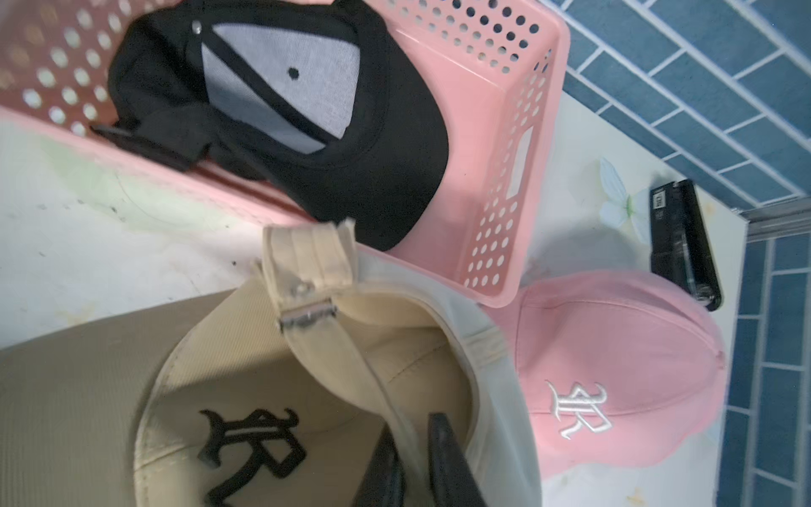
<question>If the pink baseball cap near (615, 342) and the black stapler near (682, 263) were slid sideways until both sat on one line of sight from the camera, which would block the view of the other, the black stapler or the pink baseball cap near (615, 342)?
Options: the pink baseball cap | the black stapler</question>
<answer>the pink baseball cap</answer>
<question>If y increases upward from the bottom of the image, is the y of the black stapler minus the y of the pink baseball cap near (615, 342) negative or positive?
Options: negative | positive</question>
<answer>positive</answer>
